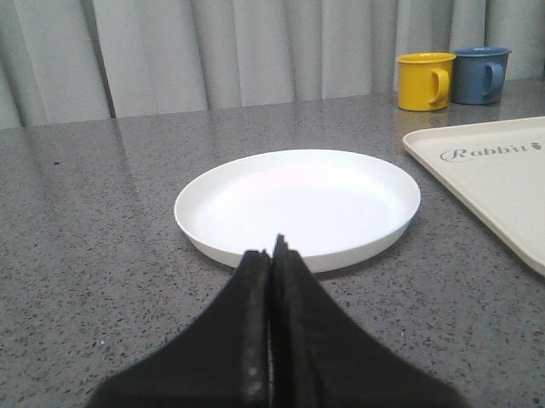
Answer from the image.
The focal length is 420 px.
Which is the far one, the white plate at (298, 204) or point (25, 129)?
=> Point (25, 129) sits farther back.
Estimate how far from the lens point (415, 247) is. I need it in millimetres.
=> I'd say 278 millimeters.
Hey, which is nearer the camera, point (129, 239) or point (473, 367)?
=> Point (473, 367) is closer to the camera.
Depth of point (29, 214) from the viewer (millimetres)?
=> The camera is 380 millimeters from point (29, 214).
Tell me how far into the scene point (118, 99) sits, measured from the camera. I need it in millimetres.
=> 689 millimeters from the camera.
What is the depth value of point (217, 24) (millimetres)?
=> The camera is 657 millimeters from point (217, 24).
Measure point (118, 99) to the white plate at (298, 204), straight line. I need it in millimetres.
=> It comes to 463 millimeters.
